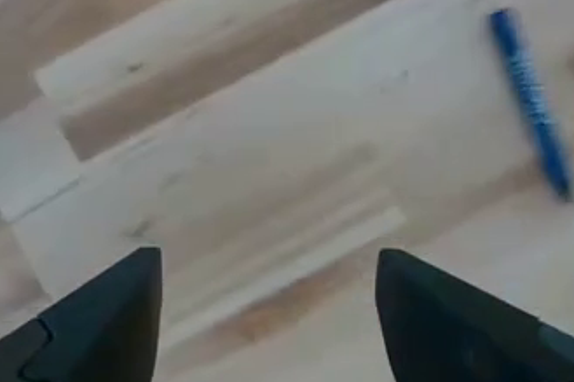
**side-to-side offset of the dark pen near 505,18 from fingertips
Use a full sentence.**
Relative to the jaws, the side-to-side position of the dark pen near 505,18 is 10.7 centimeters right.

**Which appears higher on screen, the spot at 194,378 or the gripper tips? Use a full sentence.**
In the image, the gripper tips appear higher than the spot at 194,378.

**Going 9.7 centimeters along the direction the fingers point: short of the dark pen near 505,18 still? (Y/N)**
Y

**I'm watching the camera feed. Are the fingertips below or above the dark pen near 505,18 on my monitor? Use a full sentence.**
The fingertips appear below the dark pen near 505,18 in the camera image.

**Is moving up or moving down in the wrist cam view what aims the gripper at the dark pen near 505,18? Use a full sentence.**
To point straight at the dark pen near 505,18, the robot's hand shifts in its camera picture up.

